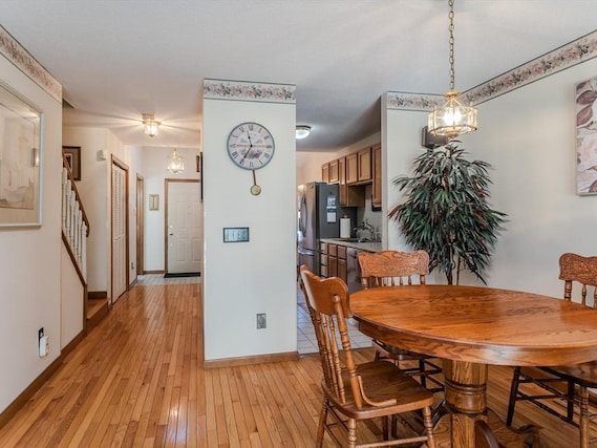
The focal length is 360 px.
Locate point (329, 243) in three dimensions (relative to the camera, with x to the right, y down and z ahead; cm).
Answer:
(46, 29, 525)

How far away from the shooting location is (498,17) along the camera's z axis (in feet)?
6.66

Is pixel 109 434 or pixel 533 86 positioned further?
pixel 533 86

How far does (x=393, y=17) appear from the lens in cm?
202

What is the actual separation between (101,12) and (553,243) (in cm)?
318

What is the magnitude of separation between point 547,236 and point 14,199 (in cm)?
355

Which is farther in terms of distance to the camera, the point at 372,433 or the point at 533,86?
the point at 533,86

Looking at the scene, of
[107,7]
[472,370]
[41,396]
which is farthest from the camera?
[41,396]

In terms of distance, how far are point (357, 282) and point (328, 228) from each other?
1.42 metres

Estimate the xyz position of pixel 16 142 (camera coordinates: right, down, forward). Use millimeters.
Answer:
(-1754, -509, 2299)

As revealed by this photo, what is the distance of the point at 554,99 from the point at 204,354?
3.24 metres

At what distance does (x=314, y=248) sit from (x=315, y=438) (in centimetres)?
402

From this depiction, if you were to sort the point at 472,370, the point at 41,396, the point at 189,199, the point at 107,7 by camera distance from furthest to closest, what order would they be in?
the point at 189,199 → the point at 41,396 → the point at 107,7 → the point at 472,370

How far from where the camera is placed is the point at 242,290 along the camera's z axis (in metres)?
3.02

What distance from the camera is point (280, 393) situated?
8.13 feet

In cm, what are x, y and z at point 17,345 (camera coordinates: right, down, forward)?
(-175, 76, 230)

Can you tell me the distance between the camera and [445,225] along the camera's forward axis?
2.79 meters

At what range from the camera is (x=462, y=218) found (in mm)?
2760

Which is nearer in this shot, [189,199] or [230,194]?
[230,194]

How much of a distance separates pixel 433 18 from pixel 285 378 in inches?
101

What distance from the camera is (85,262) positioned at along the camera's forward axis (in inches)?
155

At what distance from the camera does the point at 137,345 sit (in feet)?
11.3

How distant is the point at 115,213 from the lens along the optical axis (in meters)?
5.17
